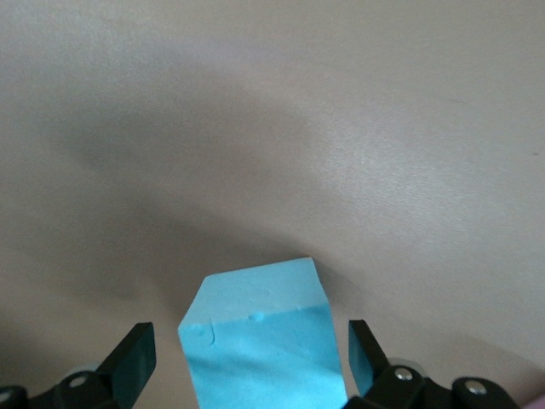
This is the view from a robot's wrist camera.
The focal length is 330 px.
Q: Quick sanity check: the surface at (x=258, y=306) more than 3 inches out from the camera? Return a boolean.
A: True
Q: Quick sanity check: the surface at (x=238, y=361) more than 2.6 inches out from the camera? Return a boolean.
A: True
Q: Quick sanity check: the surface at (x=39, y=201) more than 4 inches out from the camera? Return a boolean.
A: True
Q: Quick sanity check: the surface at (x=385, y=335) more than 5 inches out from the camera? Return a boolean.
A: True
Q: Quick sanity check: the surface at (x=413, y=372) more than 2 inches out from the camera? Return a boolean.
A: True
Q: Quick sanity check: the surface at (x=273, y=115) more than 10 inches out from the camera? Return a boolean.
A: False
